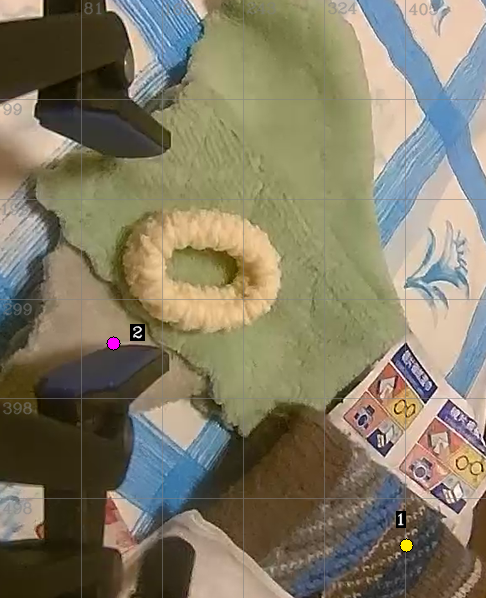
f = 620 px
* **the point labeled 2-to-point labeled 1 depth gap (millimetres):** 52
